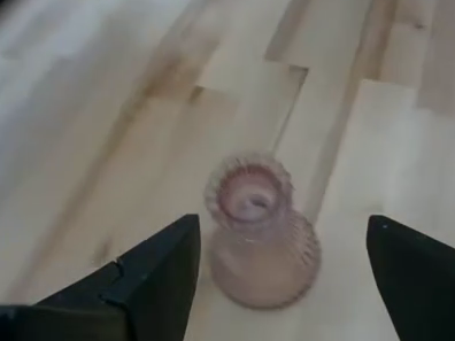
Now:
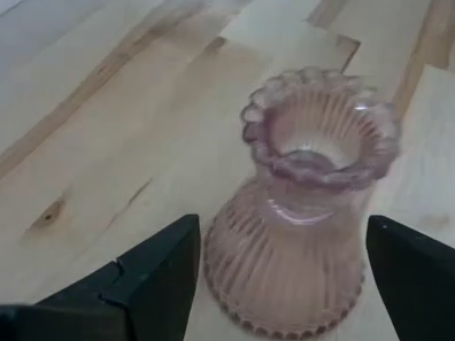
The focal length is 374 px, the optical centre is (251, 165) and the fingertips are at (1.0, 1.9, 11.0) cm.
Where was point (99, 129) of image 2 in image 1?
[123, 182]
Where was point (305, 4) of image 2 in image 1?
[261, 39]
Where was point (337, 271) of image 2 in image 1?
[297, 259]
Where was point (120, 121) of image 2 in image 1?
[136, 173]
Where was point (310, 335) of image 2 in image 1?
[288, 304]
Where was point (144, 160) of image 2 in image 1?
[159, 200]
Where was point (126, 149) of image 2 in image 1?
[146, 194]
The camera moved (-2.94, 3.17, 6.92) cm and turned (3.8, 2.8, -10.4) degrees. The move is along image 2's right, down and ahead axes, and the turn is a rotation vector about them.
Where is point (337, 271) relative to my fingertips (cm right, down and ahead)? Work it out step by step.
Match in image 1: (297, 259)
Lens distortion: small
Corrected for the turn = (297, 259) rotated by (-3.8, -2.8, 10.4) degrees = (259, 291)
Shift in x = 259 − 337 = -78 px
Pixels from centre = 259 − 251 = 8 px
Depth = (focal length × move right − pixels from centre × move ahead) / shift = (374 × (-2.94) − 8 × 6.92) / (-78) = (-1099.56 − 55.36) / (-78) = -1154.92 / (-78) = 14.8 cm
Right of the camera = (x − centre x) × depth / focal length = (337 − 251) × 14.8 / 374 = 3.4 cm
Down from the camera = (y − centre y) × depth / focal length = (271 − 165) × 14.8 / 374 = 4.2 cm
Offset = (right, down, depth) − fingertips = (3.4, 4.2, 14.8) − (1.0, 1.9, 11.0) = (2.4, 2.3, 3.8) cm
If I closed now, would that point be between the fingertips? no
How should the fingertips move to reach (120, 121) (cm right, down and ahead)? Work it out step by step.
Match in image 1: (136, 173)
Lens distortion: small
Corrected for the turn = (136, 173) rotated by (-3.8, -2.8, 10.4) degrees = (114, 175)
Shift in y = 175 − 121 = 54 px
Pixels from centre = 175 − 165 = 10 px
Depth = (focal length × move down − pixels from centre × move ahead) / shift = (374 × 3.17 − 10 × 6.92) / 54 = (1185.58 − 69.2) / 54 = 1116.38 / 54 = 20.7 cm
Right of the camera = (x − centre x) × depth / focal length = (120 − 251) × 20.7 / 374 = -7.3 cm
Down from the camera = (y − centre y) × depth / focal length = (121 − 165) × 20.7 / 374 = -2.4 cm
Offset = (right, down, depth) − fingertips = (-7.3, -2.4, 20.7) − (1.0, 1.9, 11.0) = (-8.3, -4.3, 9.7) cm
If I closed now, would that point be between the fingertips? no
